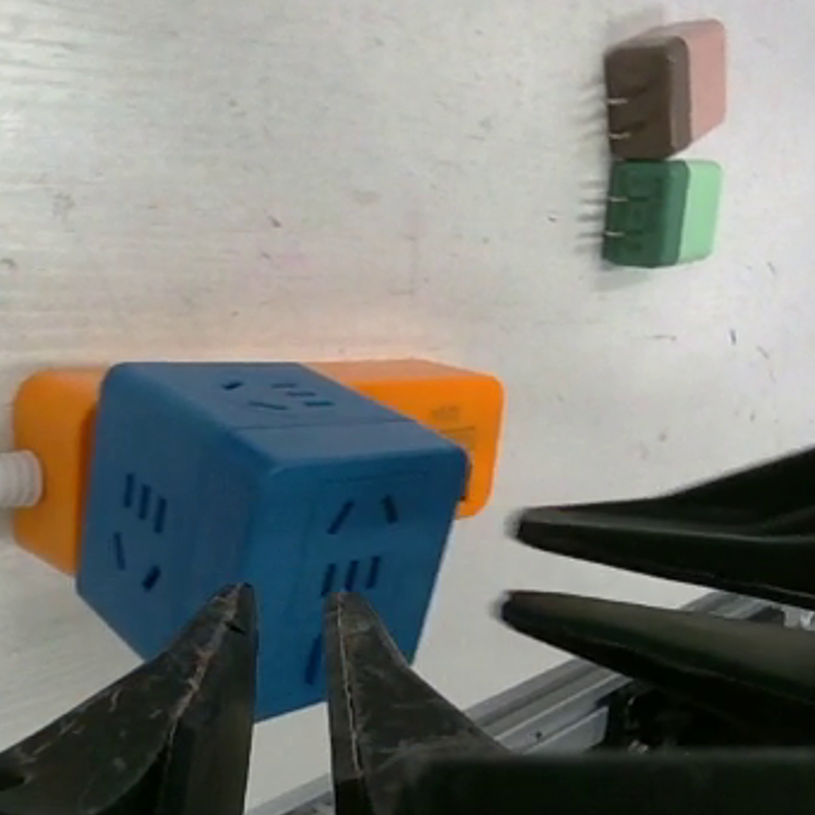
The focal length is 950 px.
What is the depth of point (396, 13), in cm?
28.1
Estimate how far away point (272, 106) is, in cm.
26.1
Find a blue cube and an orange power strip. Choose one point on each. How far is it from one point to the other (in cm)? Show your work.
Blue cube: at (269, 478), depth ≈ 17.1 cm
Orange power strip: at (461, 401), depth ≈ 30.1 cm
Difference in the image plane ≈ 6.1 cm
Depth difference = 30.1 − 17.1 = 13.0 cm
Total distance = √(difference in the image plane² + depth difference²) = √(6.1² + 13.0²) = 14.4 cm
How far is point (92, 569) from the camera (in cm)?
21.8
